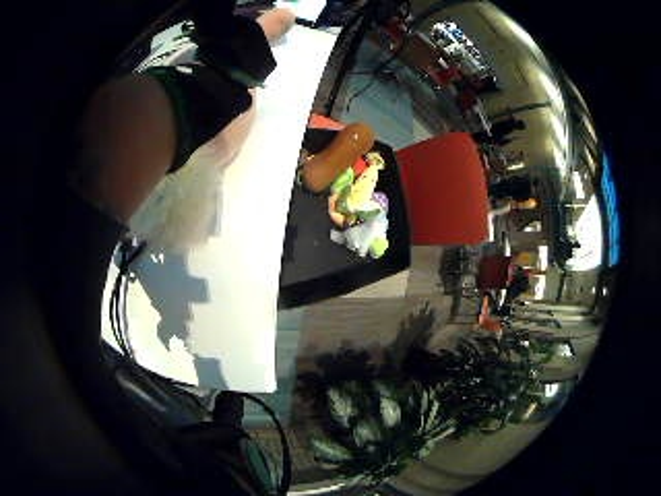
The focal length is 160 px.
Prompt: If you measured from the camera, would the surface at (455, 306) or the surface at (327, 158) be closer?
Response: Between the surface at (455, 306) and the surface at (327, 158), the one closer to the camera is the surface at (327, 158).

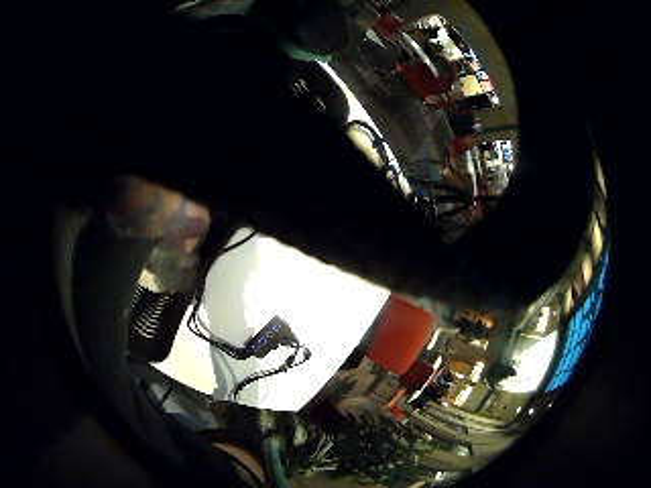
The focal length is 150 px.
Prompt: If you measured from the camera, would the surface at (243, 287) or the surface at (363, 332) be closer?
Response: Between the surface at (243, 287) and the surface at (363, 332), the one closer to the camera is the surface at (243, 287).

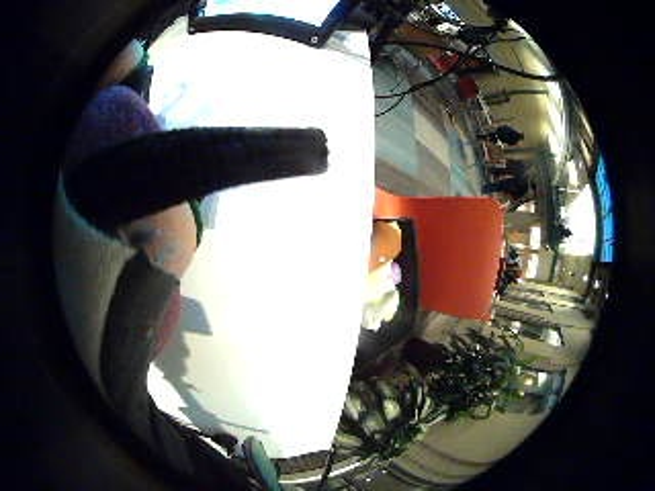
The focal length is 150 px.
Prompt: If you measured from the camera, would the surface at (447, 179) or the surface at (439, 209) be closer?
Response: Between the surface at (447, 179) and the surface at (439, 209), the one closer to the camera is the surface at (439, 209).

